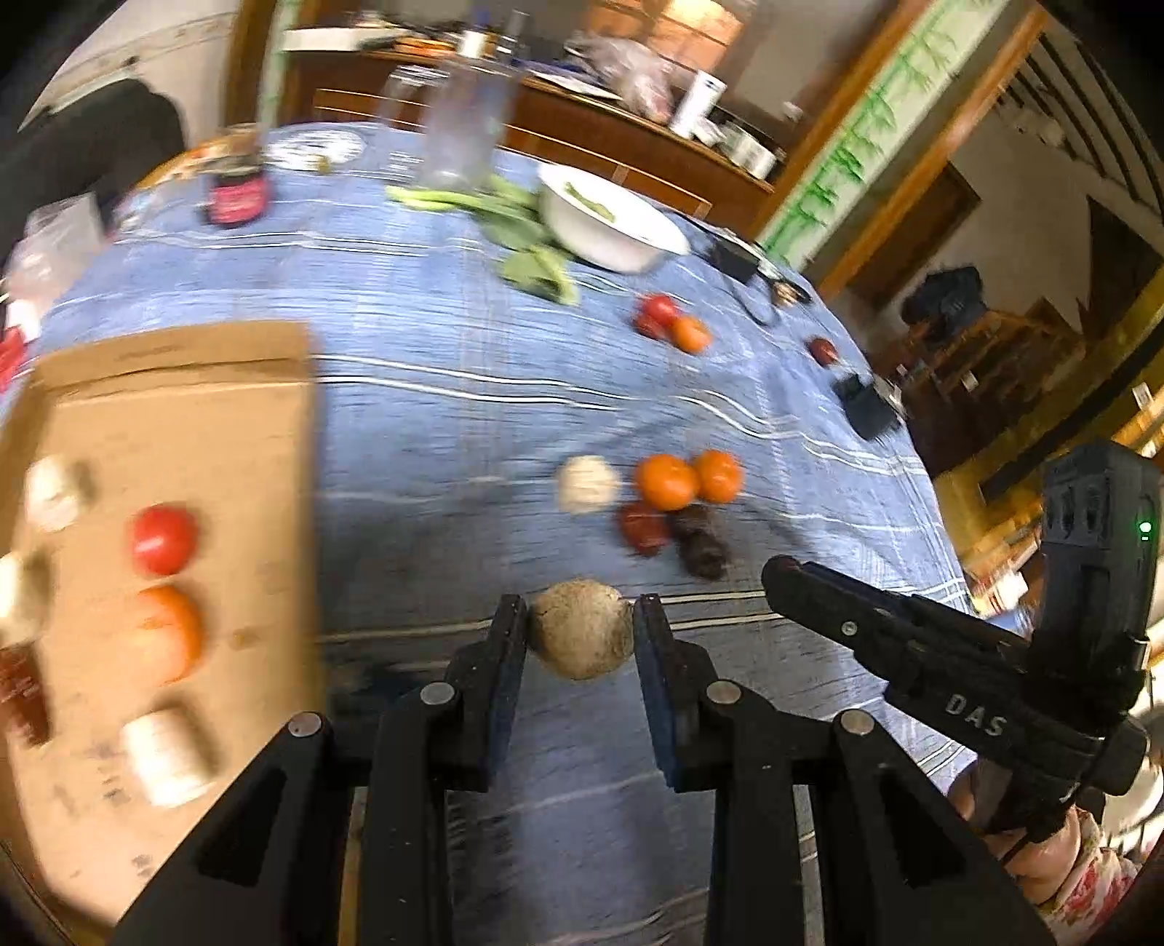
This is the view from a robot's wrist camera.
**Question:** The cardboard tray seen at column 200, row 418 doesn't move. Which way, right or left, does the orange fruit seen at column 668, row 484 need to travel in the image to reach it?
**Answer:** left

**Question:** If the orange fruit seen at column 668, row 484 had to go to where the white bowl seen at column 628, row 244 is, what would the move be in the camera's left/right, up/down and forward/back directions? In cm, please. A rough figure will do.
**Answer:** 1 to the left / 20 up / 9 forward

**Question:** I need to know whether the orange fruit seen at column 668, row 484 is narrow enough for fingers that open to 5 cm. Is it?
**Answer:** yes

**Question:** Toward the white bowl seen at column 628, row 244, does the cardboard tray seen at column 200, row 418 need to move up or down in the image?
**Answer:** up

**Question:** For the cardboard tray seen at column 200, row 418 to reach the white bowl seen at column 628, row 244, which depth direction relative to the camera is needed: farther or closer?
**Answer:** farther

